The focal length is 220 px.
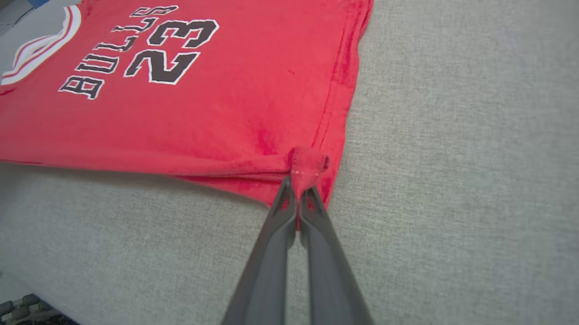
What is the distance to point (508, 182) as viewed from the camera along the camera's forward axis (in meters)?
0.13

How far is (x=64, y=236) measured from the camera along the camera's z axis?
6.98 inches

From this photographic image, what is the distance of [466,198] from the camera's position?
0.13 metres

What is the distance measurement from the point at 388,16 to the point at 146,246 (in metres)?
0.28

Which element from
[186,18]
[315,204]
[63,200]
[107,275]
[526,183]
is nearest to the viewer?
[315,204]

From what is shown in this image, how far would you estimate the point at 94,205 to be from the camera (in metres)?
0.18

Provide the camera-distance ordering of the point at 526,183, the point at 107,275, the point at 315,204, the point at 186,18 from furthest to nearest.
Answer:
the point at 186,18 → the point at 107,275 → the point at 526,183 → the point at 315,204

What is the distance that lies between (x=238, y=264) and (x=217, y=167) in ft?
0.21

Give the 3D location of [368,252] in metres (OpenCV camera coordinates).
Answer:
(0.046, 0.052, 0.128)

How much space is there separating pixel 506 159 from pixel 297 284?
14.8 centimetres

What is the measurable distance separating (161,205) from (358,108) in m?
0.16

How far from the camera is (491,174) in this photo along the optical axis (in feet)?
0.43

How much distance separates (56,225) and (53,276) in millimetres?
42

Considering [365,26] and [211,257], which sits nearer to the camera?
[211,257]

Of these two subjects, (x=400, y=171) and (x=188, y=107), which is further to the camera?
(x=188, y=107)

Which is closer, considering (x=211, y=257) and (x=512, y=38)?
(x=211, y=257)

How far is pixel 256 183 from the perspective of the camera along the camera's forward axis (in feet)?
0.47

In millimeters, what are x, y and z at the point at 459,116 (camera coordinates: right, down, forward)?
(116, -31, 147)

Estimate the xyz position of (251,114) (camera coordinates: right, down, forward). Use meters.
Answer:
(-0.028, -0.035, 0.167)

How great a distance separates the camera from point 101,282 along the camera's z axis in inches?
6.26

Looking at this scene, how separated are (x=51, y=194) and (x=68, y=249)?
5.9 cm

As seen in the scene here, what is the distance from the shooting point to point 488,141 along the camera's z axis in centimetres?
13.7

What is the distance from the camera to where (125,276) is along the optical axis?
15.6 cm
